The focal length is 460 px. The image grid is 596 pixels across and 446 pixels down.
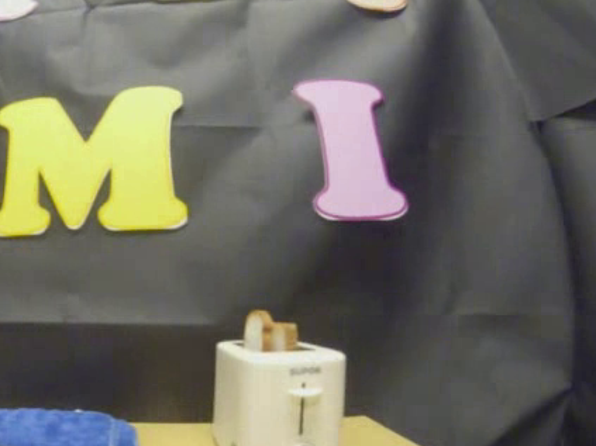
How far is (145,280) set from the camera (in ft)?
2.30

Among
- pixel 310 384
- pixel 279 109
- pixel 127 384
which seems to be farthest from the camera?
pixel 279 109

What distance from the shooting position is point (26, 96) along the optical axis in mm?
749

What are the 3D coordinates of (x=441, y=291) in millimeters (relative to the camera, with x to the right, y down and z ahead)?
(259, 118, 794)

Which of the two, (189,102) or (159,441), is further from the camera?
(189,102)

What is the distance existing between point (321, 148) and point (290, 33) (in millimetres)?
296

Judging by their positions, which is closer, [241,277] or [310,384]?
[310,384]

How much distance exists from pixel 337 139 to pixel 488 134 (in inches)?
13.14

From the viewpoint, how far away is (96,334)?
0.66 meters

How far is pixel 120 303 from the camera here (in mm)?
681

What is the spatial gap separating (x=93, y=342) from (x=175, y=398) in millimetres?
169

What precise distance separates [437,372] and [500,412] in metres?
0.18

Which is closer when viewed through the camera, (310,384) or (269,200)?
(310,384)

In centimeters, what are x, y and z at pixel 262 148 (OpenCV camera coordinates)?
(-5.3, -14.7, 80.1)

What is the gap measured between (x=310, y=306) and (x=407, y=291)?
0.18 meters

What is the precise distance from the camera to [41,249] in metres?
0.68

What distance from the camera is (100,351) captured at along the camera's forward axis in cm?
65.2

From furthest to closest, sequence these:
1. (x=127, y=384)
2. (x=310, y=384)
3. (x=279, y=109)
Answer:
(x=279, y=109)
(x=127, y=384)
(x=310, y=384)

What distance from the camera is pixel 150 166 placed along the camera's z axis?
2.481 ft

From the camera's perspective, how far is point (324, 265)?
764 mm

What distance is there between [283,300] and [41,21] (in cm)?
80.5

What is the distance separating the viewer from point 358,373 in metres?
0.73

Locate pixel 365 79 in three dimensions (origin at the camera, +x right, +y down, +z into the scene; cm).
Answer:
(15.0, -31.8, 86.7)
